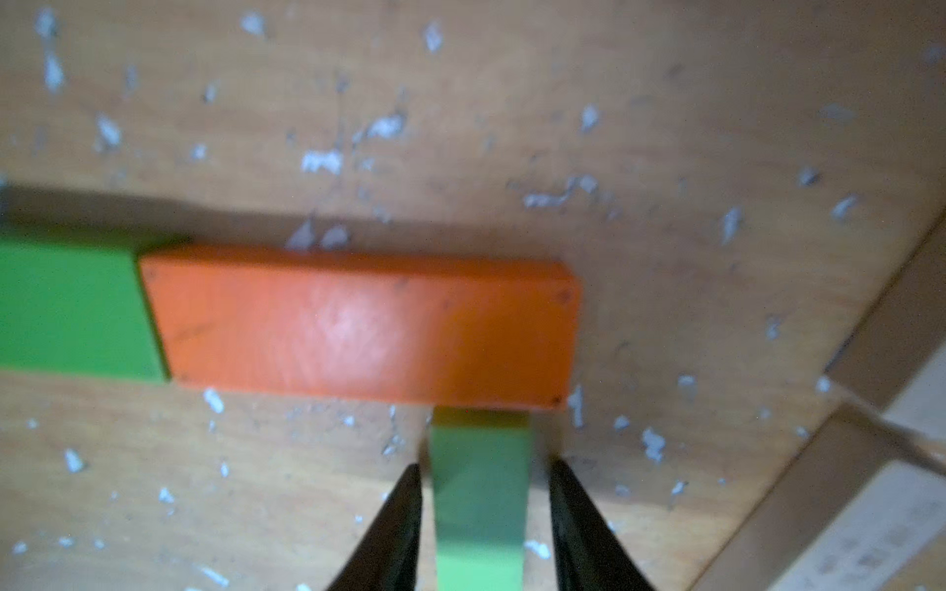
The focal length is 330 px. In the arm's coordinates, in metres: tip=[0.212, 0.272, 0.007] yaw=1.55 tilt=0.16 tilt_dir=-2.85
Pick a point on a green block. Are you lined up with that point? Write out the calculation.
Green block: pixel (478, 511)
Going straight down, the gripper lands at: (481, 481)
Gap right in the picture ≈ 0.000 m
Gap up in the picture ≈ -0.001 m
Picture right, in the arm's axes = (cos(yaw), sin(yaw)) = (cos(1.55), sin(1.55)) = (0.021, 1.000)
Picture up, in the arm's axes = (-sin(yaw), cos(yaw)) = (-1.000, 0.021)
Move = gap right × picture right + gap up × picture up = 0.000 × (0.021, 1.000) + (-0.001) × (-1.000, 0.021) = (0.001, 0.000) m
Target = tip + move = (0.212, 0.272) + (0.001, 0.000) = (0.213, 0.272) m
Length of the move = √(0.001² + 0.000²) = 0.001 m
Lined up (within 0.02 m)? 0.001 < 0.02, so yes
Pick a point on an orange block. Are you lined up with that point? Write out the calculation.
Orange block: pixel (358, 328)
Going straight down, the gripper lands at: (481, 481)
Gap right in the picture ≈ -0.026 m
Gap up in the picture ≈ 0.048 m
Picture right, in the arm's axes = (cos(yaw), sin(yaw)) = (cos(1.55), sin(1.55)) = (0.021, 1.000)
Picture up, in the arm's axes = (-sin(yaw), cos(yaw)) = (-1.000, 0.021)
Move = gap right × picture right + gap up × picture up = -0.026 × (0.021, 1.000) + 0.048 × (-1.000, 0.021) = (-0.049, -0.025) m
Target = tip + move = (0.212, 0.272) + (-0.049, -0.025) = (0.163, 0.247) m
Length of the move = √((-0.049)² + (-0.025)²) = 0.055 m
Lined up (within 0.02 m)? 0.055 ≥ 0.02, so no
